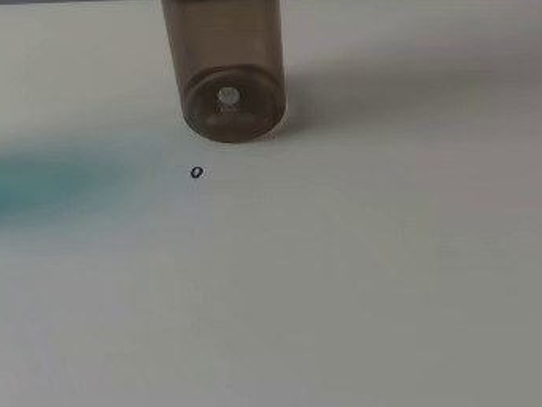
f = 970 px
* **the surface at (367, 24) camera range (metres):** 0.651
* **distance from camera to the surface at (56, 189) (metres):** 0.543
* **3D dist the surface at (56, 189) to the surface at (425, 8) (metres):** 0.282
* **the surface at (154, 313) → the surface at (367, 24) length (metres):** 0.274
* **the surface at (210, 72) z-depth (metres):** 0.539
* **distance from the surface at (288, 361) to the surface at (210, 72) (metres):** 0.174
